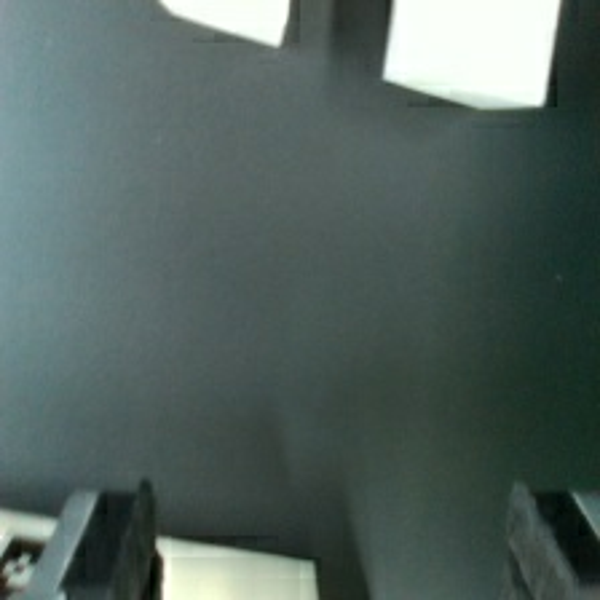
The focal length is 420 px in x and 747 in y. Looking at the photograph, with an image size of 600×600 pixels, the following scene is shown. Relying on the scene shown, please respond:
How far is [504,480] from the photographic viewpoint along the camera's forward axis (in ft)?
0.479

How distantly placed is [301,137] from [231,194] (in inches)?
0.89

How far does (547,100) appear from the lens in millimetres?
131

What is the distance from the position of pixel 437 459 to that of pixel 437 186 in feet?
0.169

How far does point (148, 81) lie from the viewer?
119 millimetres

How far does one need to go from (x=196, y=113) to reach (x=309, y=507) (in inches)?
3.06

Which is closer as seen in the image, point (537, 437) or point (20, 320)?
point (20, 320)

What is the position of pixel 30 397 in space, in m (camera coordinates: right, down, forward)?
(-0.082, 0.017, 0.127)

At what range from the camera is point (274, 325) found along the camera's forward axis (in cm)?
13.1

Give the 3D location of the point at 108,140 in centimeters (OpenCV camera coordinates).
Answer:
(-5.5, -2.5, 12.0)

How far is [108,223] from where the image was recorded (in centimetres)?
12.3

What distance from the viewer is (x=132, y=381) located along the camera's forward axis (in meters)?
0.129

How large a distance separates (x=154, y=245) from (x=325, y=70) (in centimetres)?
5.8

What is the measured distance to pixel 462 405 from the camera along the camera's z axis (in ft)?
0.462

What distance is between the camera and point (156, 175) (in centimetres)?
12.3

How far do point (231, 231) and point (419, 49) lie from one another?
6.0cm

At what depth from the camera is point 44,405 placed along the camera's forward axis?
12.8cm

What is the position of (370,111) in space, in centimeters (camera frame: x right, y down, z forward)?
(2.0, -3.1, 12.6)

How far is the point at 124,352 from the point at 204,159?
4.1 centimetres
